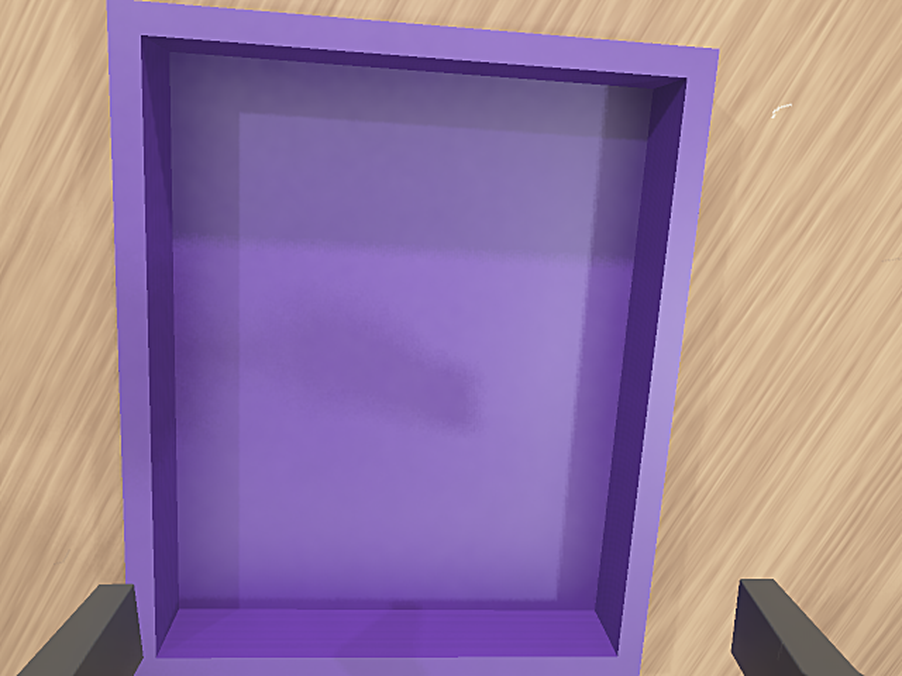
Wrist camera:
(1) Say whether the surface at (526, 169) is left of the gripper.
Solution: nope
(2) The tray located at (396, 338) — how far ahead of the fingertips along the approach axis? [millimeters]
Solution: 65 millimeters in the pointing direction.
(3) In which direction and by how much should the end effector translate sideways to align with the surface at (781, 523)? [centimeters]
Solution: Around 9.0 centimeters right.
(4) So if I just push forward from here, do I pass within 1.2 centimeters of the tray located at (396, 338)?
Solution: nope
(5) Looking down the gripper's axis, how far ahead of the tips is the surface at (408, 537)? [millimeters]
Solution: About 63 millimeters along the axis.
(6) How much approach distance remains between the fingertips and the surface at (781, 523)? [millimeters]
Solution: 73 millimeters more.
